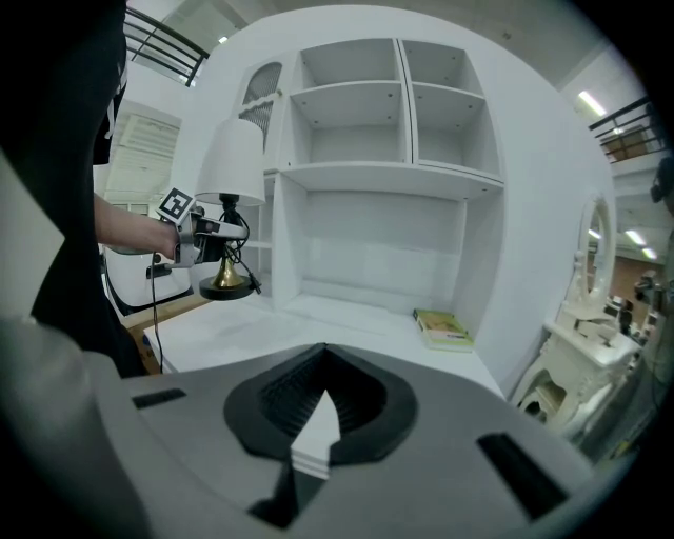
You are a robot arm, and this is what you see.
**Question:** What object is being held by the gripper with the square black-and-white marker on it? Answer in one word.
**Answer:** Lamp

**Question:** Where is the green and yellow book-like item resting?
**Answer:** On the white desk

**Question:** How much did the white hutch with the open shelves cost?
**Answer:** The photo can't tell me what the hutch cost.

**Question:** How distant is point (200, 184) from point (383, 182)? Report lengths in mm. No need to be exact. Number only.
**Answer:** 519

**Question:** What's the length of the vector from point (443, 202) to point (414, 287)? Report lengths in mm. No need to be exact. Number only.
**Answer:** 383

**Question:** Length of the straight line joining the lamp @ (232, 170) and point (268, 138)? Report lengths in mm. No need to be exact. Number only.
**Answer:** 316

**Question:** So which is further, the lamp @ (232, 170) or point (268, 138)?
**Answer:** point (268, 138)

